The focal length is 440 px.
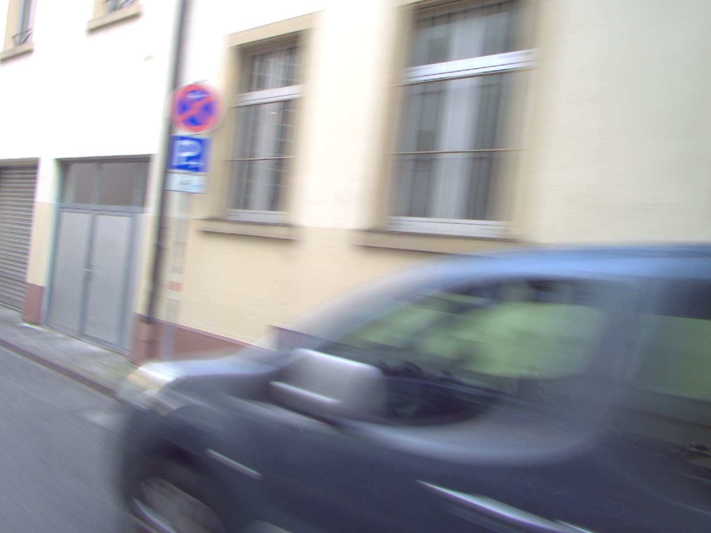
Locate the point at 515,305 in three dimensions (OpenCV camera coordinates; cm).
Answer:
(50, 12, 140)

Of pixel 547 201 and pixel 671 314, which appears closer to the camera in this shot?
pixel 671 314

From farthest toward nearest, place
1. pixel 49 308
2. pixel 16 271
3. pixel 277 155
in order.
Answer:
pixel 16 271 → pixel 49 308 → pixel 277 155

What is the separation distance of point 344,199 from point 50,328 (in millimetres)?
6137

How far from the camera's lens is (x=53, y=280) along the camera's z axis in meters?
7.54

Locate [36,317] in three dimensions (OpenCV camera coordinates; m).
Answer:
(-5.56, 0.85, 7.46)

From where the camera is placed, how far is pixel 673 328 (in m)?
1.18

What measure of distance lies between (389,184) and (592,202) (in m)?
1.71

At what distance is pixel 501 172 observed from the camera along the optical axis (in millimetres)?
3749

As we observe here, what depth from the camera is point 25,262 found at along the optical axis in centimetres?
865

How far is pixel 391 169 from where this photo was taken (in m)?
4.19

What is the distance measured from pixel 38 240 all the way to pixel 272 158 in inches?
209

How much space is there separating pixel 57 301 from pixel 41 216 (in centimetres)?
150

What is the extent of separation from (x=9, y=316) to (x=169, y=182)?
5444 mm

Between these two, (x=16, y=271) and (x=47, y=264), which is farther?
(x=16, y=271)

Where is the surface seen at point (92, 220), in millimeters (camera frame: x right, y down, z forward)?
(-4251, -714, 6990)

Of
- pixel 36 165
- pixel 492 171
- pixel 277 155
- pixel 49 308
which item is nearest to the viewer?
pixel 492 171

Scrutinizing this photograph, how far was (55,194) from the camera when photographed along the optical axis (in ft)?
24.8

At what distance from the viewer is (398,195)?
4163 millimetres

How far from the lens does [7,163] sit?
8715 mm

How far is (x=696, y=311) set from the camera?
1.19 m

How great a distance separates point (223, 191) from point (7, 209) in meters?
7.36

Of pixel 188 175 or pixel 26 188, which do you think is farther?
pixel 26 188
